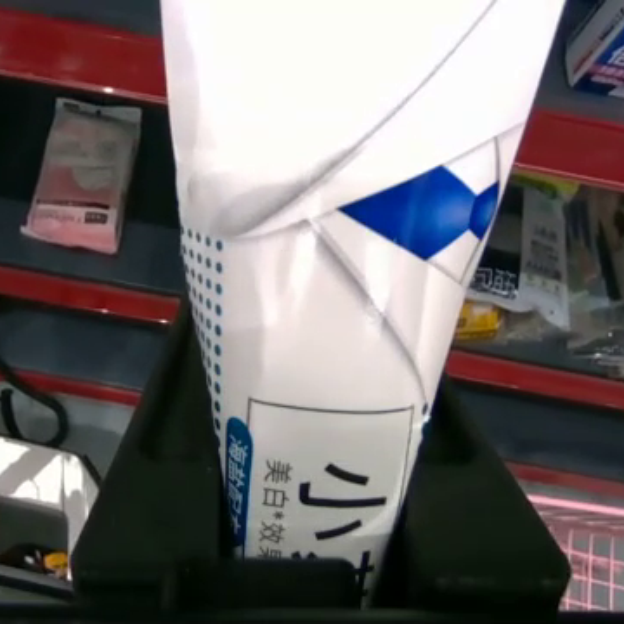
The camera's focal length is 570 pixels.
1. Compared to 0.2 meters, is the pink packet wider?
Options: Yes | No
No
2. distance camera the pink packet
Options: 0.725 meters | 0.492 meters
0.725 meters
